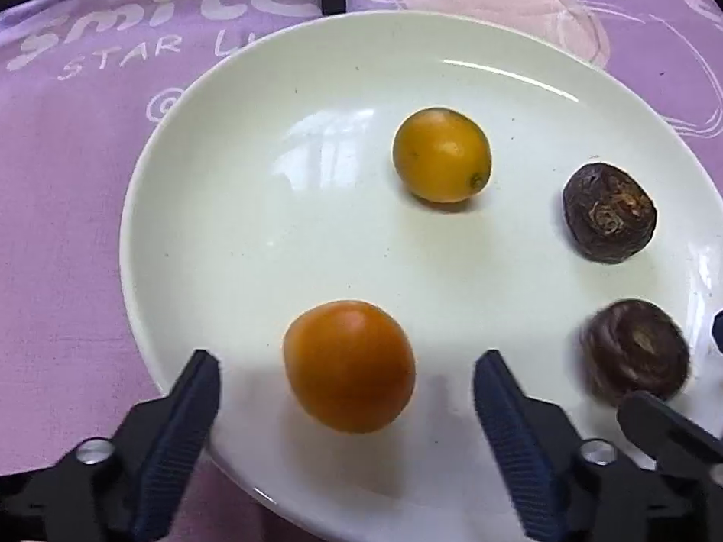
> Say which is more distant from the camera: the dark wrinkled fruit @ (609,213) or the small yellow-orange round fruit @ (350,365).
the dark wrinkled fruit
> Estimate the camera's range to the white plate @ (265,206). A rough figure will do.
roughly 19 cm
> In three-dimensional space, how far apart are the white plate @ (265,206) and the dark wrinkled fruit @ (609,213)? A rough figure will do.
roughly 14 cm
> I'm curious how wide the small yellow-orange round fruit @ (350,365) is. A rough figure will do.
roughly 3 cm
